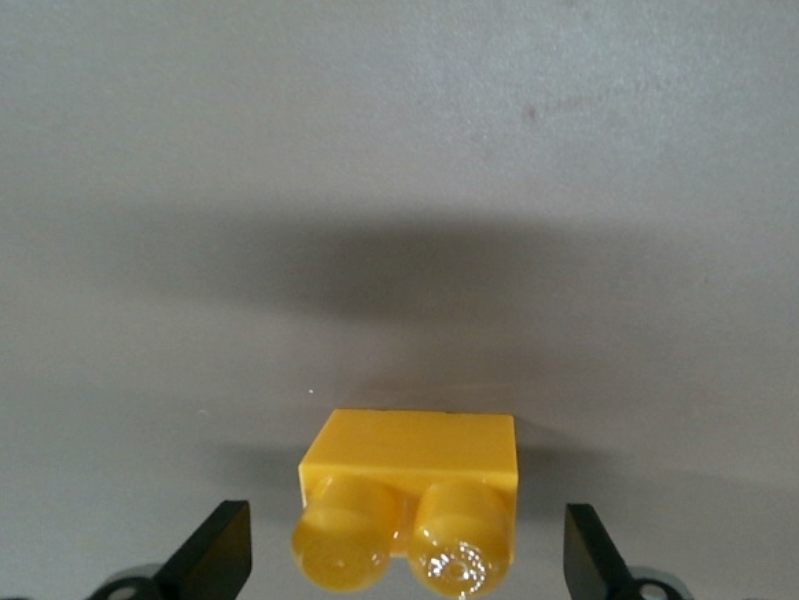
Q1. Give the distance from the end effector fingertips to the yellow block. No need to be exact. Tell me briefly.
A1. Around 0.02 m to the yellow block.

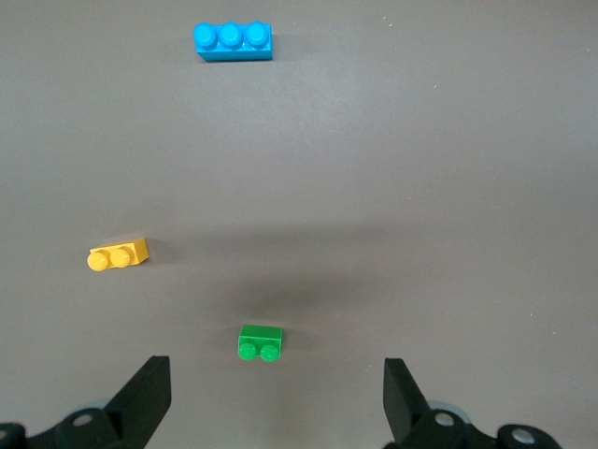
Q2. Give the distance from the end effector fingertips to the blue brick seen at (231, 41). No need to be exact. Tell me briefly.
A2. Around 0.40 m to the blue brick seen at (231, 41).

